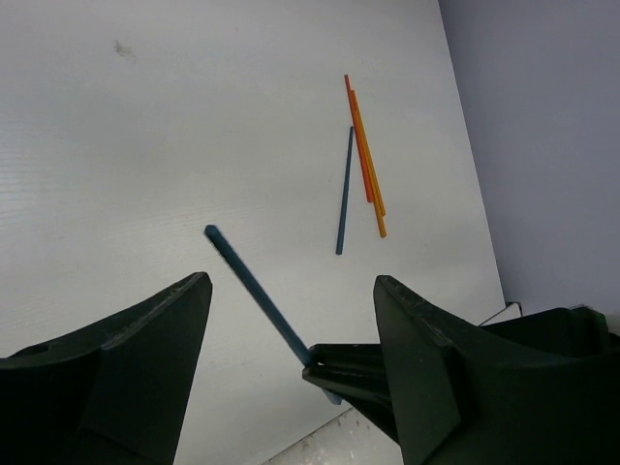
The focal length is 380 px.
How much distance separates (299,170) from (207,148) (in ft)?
0.392

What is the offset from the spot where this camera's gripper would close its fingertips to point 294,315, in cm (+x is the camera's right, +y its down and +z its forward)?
(-0.8, 7.2, 28.8)

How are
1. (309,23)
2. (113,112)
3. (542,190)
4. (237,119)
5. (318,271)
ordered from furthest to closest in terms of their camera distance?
1. (542,190)
2. (309,23)
3. (318,271)
4. (237,119)
5. (113,112)

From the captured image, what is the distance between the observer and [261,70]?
454mm

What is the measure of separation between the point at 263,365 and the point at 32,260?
0.235 m

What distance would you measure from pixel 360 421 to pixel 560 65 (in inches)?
26.11

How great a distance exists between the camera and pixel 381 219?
0.543 metres

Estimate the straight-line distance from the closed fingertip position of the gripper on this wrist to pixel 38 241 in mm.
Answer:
259

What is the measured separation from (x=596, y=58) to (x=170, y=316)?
30.46 inches

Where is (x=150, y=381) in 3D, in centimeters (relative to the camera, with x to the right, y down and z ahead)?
(-3.8, 3.5, 9.3)

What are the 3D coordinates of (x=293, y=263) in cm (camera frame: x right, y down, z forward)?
(-1.5, 2.9, 44.6)

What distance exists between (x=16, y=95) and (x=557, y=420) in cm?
39.6

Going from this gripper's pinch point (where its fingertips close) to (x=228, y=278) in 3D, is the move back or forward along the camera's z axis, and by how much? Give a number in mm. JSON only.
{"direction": "forward", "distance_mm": 245}

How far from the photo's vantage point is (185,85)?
15.48 inches

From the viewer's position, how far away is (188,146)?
0.386 m

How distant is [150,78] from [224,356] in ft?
0.937

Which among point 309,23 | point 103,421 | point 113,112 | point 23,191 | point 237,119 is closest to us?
point 103,421

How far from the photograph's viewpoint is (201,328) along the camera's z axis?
137 mm

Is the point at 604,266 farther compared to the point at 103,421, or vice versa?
the point at 604,266

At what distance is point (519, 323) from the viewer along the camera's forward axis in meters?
0.159

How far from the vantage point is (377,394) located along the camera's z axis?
0.168 meters

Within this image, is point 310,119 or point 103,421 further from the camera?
point 310,119

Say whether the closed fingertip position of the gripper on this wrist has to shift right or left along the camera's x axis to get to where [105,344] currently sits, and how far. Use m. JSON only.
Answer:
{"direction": "left", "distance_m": 0.036}

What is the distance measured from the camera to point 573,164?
2.136ft

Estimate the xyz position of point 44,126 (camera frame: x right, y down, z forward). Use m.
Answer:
(-0.219, -0.093, 0.313)

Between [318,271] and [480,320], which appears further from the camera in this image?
[480,320]

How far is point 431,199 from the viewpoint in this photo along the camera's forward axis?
629 millimetres
